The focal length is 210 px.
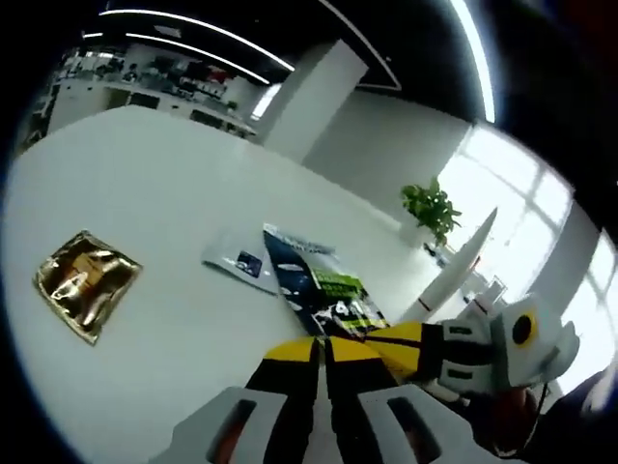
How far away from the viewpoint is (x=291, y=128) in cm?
241.8

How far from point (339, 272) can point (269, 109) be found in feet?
9.885

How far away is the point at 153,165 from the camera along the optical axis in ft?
0.621

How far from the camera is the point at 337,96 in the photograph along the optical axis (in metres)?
2.368

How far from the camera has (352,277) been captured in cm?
23.6

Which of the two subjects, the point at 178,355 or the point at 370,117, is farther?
the point at 370,117

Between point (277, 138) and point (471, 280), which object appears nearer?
point (471, 280)

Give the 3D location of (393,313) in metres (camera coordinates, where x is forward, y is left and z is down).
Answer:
(0.242, -0.096, 0.089)

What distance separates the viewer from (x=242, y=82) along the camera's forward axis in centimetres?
353.9

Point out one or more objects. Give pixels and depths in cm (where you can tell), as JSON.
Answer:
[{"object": "gold foil sachet", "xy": [85, 285]}, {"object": "silver sachet", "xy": [237, 261], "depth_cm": 15.9}, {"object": "green-and-black sachet", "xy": [323, 290], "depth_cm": 18.6}, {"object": "potted plant", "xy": [430, 208], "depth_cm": 88.1}, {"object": "white table", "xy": [145, 184]}]

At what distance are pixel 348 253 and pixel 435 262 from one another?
1021 mm

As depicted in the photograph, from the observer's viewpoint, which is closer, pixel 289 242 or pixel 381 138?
pixel 289 242

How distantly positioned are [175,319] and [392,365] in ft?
0.504

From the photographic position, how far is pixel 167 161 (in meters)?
0.220

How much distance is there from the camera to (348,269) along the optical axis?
0.264 metres

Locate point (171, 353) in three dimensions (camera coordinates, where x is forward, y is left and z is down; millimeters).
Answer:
(70, 72, 53)

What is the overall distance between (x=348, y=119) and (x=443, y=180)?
2.075 metres

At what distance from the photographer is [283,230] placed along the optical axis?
253mm
